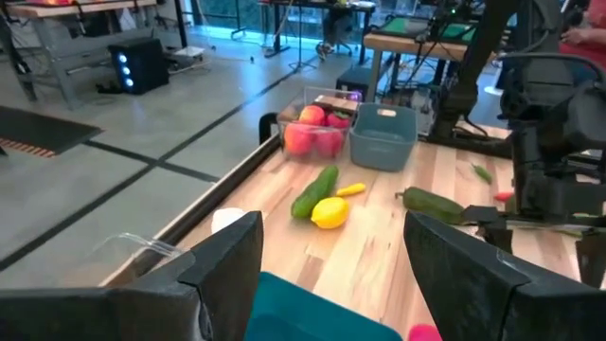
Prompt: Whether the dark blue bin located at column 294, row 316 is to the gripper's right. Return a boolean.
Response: false

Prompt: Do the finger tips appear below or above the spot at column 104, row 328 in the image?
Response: above

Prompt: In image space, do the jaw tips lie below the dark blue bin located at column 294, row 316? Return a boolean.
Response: false

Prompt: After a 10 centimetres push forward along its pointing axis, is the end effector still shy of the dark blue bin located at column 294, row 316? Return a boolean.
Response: true

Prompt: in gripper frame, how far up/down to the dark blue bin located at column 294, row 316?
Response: 23.8 centimetres down

